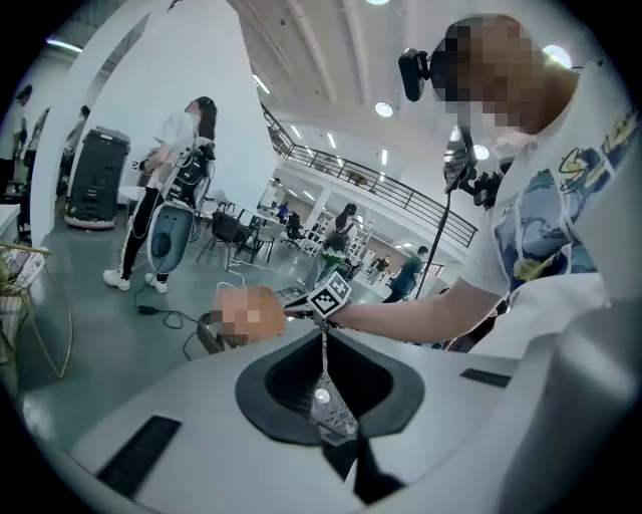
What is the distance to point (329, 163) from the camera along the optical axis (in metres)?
5.518

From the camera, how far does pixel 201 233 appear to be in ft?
7.456

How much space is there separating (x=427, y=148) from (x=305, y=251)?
5.513 metres

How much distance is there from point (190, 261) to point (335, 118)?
6248 mm

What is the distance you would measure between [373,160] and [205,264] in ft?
20.656

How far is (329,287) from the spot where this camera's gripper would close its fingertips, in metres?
0.236

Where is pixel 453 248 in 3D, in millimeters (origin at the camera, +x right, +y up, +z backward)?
(4221, 207, -4022)

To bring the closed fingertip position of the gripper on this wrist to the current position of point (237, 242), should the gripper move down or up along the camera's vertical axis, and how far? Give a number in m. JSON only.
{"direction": "up", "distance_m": 0.219}

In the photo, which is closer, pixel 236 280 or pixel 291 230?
pixel 236 280

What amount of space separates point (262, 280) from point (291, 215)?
9.448ft

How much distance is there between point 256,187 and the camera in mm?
3588

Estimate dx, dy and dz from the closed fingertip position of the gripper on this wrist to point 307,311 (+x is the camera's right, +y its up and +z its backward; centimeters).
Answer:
(-5.0, -9.6, -27.4)

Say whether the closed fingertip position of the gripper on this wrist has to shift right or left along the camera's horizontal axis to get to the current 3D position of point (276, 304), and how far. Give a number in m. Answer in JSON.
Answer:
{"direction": "left", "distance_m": 0.190}

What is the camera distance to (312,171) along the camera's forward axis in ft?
17.020

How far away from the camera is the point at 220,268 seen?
1.774 metres

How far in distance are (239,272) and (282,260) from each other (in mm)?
1410

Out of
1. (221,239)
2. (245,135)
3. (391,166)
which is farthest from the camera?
(391,166)

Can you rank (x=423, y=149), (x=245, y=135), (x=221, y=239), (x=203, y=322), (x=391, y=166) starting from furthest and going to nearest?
1. (x=391, y=166)
2. (x=423, y=149)
3. (x=245, y=135)
4. (x=221, y=239)
5. (x=203, y=322)

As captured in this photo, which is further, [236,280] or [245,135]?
[245,135]

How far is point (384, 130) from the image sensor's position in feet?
13.524

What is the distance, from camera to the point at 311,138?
18.482 ft

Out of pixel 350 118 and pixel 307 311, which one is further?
pixel 350 118

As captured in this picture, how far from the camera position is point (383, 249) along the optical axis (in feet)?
18.529

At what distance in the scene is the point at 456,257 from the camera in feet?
13.116

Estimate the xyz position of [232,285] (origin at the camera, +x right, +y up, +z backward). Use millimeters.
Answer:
(-1079, -365, -1621)

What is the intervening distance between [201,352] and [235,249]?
6.800ft

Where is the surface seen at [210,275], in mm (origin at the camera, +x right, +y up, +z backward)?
(-1331, -244, -1535)
